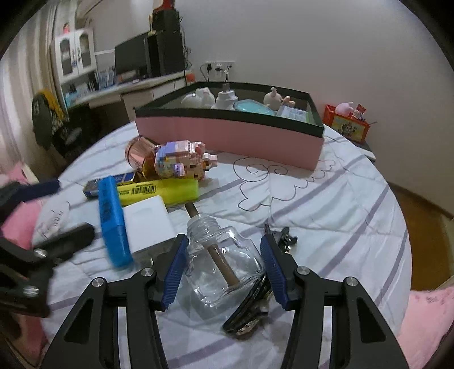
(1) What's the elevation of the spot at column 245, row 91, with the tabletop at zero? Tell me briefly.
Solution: It's 3.3 cm up.
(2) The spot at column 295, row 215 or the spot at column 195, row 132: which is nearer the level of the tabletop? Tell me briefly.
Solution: The spot at column 295, row 215 is lower.
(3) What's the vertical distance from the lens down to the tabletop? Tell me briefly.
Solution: The camera is at 12.1 cm.
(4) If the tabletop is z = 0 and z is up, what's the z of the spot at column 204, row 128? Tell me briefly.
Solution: It's 2.8 cm up.
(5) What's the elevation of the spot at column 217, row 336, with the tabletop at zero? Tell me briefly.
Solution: It's 0.0 cm up.
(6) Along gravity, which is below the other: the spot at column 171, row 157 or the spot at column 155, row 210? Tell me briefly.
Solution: The spot at column 155, row 210 is lower.
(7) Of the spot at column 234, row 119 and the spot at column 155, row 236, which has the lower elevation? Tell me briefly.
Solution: It's the spot at column 155, row 236.
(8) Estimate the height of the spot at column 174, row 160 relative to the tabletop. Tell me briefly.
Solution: Its height is 3.4 cm.
